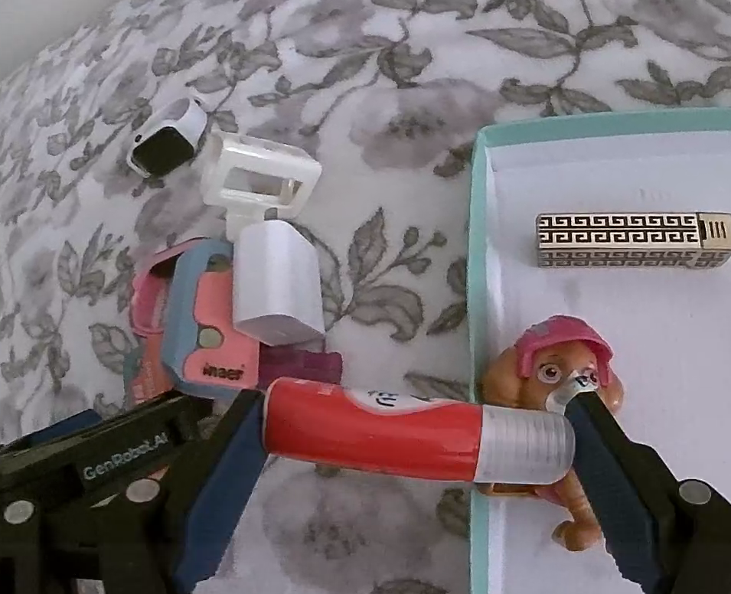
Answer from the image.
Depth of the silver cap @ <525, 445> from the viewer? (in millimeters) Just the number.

103

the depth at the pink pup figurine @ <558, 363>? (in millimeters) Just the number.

136

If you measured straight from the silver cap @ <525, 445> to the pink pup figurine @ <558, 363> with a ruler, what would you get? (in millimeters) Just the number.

42

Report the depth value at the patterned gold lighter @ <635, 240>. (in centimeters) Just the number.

14.9

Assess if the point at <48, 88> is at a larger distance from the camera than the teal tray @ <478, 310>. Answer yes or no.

yes

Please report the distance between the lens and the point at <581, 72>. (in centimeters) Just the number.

20.0

